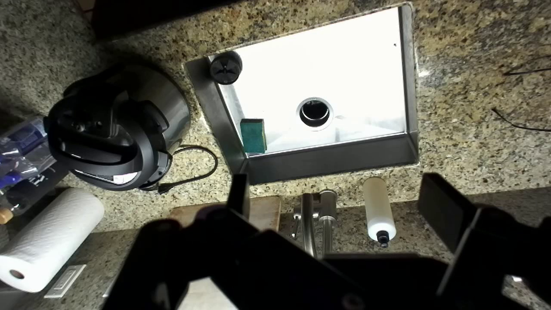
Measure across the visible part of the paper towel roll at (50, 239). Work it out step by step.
Actual size ≈ 14.5 cm
Opposite edges: (29, 223), (70, 256)
Apparent size = sqrt((70 - 29)^2 + (256 - 223)^2) = 53 px
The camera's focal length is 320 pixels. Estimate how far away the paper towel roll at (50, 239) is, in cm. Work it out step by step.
Distance from the camera = focal length * actual size / apparent size = 320 * 14.5 / 53 = 87.5 cm
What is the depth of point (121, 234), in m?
1.107
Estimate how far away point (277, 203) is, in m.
0.925
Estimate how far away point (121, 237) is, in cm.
109.3
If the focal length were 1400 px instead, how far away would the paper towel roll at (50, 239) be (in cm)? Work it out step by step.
Distance from the camera = focal length * actual size / apparent size = 1400 * 14.5 / 53 = 383.0 cm
